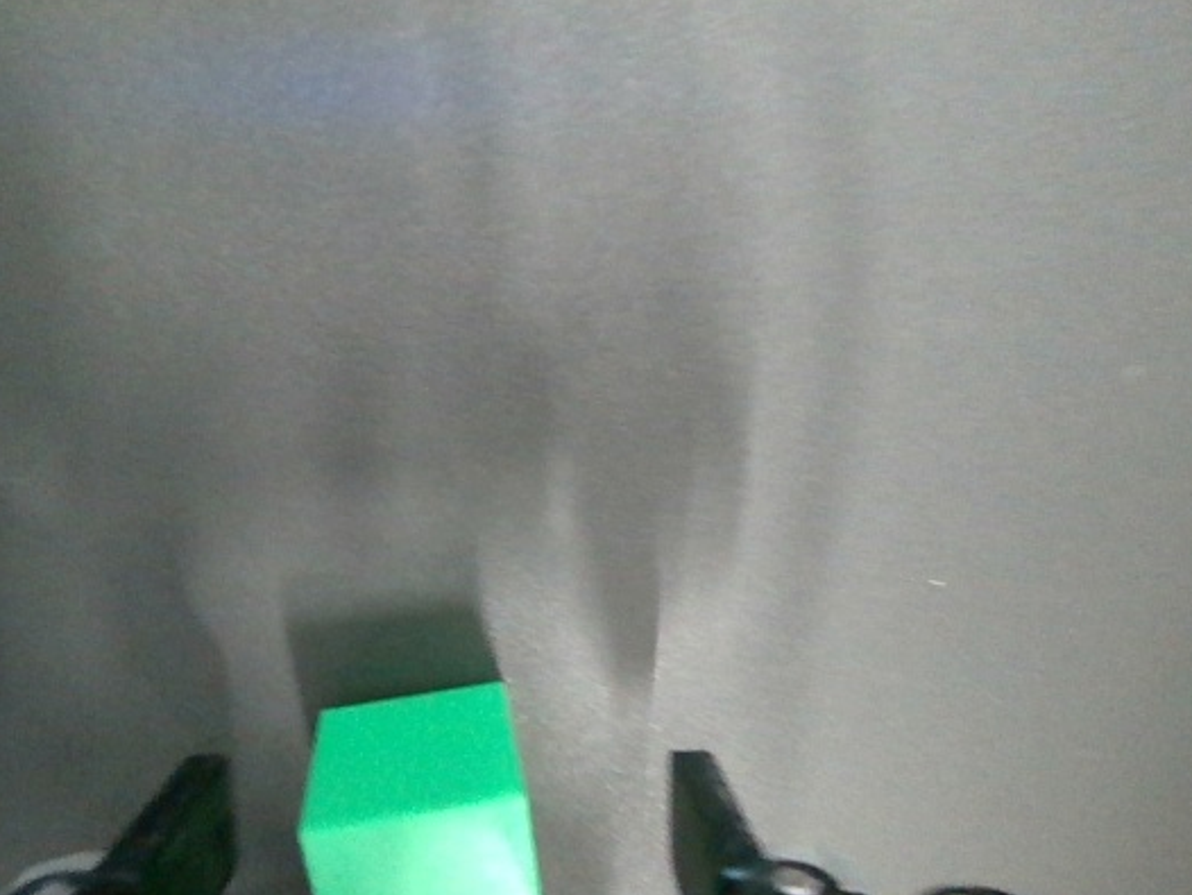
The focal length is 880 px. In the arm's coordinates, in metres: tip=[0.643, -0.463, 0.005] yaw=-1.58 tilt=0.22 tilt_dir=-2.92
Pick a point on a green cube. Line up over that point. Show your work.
Green cube: pixel (422, 846)
Going straight down, the gripper lands at: (452, 822)
Error right in the image ~ -0.003 m
Error up in the image ~ 0.020 m (as if seen from straight overhead; perspective puts the point's pixel below the landing spot)
Image right, in the arm's axes = (cos(yaw), sin(yaw)) = (cos(-1.58), sin(-1.58)) = (-0.009, -1.000)
Image up, in the arm's axes = (-sin(yaw), cos(yaw)) = (1.000, -0.009)
Move = error right * image right + error up * image up = -0.003 * (-0.009, -1.000) + 0.020 * (1.000, -0.009) = (0.020, 0.003) m
Goal = tip + move = (0.643, -0.463) + (0.020, 0.003) = (0.663, -0.460) m
Length of the move = sqrt(0.020**2 + 0.003**2) = 0.02022 m
Lined up to begin with (within 0.02 m)? 0.02022 >= 0.02, so no
